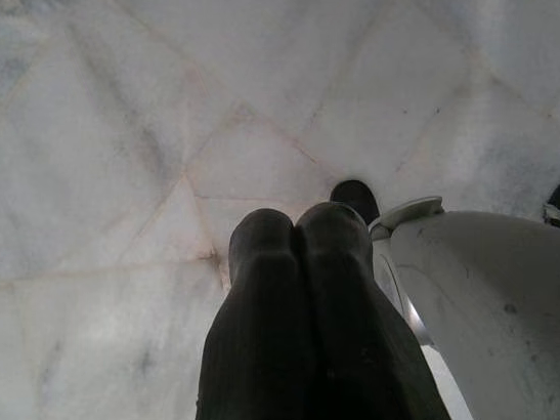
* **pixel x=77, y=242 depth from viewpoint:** 65 cm.
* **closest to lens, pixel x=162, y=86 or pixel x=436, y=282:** Pixel x=436, y=282.
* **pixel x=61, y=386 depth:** 68 cm.
